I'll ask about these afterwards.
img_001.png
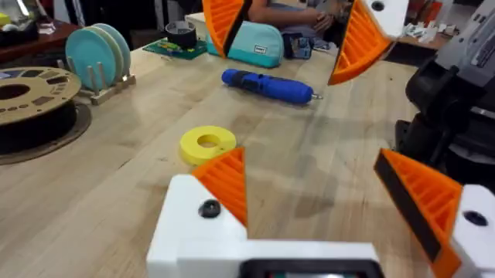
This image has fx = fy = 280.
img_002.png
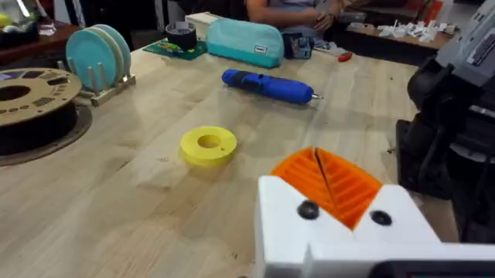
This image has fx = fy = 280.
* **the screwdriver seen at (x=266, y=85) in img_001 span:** 22.7 centimetres
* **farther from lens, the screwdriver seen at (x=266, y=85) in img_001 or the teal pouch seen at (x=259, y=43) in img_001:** the teal pouch
